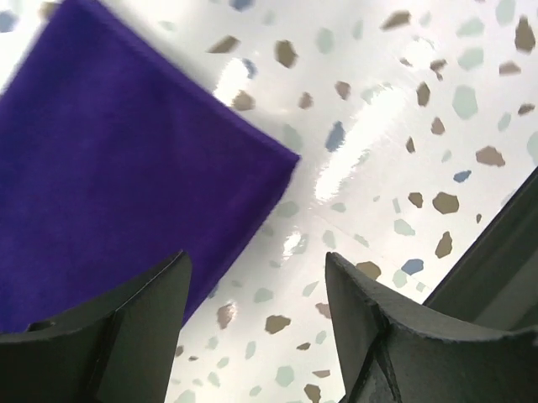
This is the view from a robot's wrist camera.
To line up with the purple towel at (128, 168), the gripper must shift left.
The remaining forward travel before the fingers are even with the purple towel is 7.5 cm.
